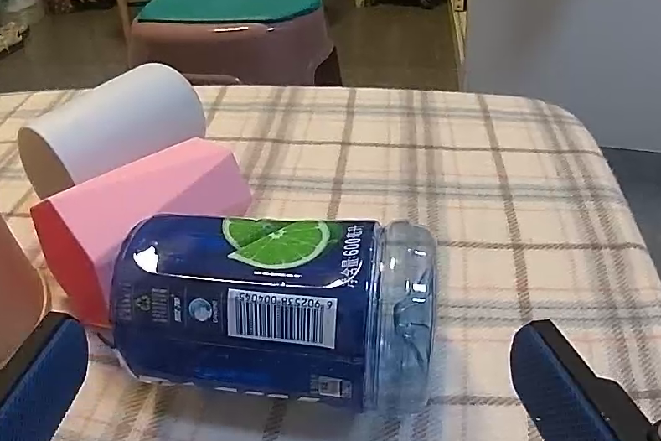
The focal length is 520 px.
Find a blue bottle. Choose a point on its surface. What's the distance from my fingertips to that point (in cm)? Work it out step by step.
Where the fingertips would meet: at (305, 313), depth ≈ 12.9 cm
Blue bottle: at (277, 304), depth ≈ 15.2 cm
Ahead = object depth − fingertip depth = 15.2 − 12.9 = 2.3 cm
Right of the fingertips ≈ -0.8 cm
Down from the fingertips ≈ 0.4 cm
Distance = √(ahead² + right² + down²) = √(2.3² + (-0.8)² + 0.4²) = 2.5 cm
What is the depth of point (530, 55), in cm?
111.6
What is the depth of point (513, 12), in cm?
107.1
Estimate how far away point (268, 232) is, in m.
0.174
